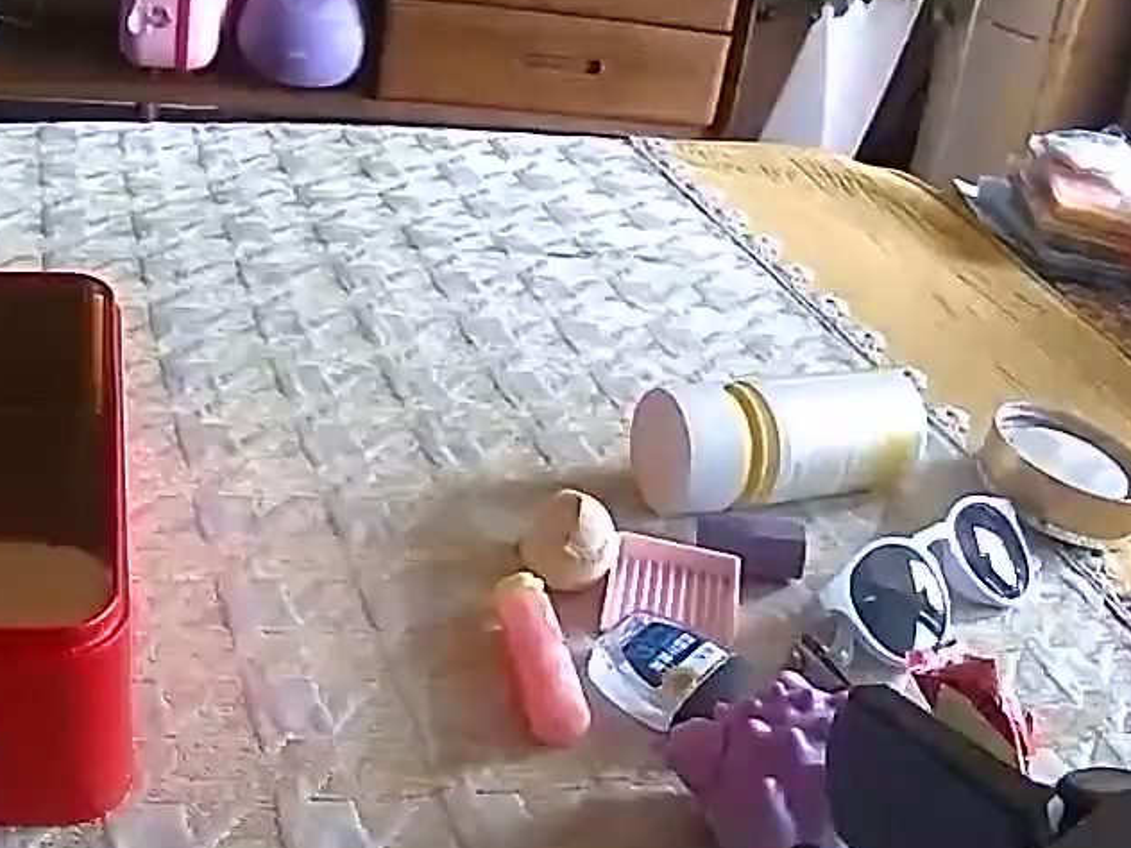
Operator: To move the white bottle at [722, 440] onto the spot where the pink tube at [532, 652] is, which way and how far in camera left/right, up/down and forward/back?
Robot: Left: 7.1 centimeters, down: 5.6 centimeters, back: 7.0 centimeters.
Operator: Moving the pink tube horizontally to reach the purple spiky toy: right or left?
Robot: Right.
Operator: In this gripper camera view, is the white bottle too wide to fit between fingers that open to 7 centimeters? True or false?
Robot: False.
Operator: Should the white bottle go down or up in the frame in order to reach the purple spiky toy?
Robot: Down.
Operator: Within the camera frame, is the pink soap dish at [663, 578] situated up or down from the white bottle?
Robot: Down.
